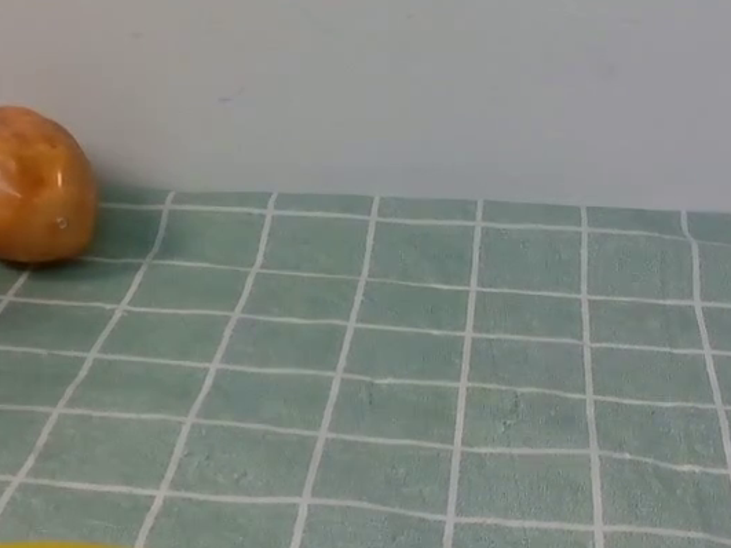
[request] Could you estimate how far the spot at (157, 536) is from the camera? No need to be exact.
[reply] 0.37m
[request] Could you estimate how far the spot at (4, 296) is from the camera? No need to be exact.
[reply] 0.52m
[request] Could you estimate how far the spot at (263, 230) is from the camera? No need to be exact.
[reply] 0.57m
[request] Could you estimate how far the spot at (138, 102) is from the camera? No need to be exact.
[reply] 0.59m
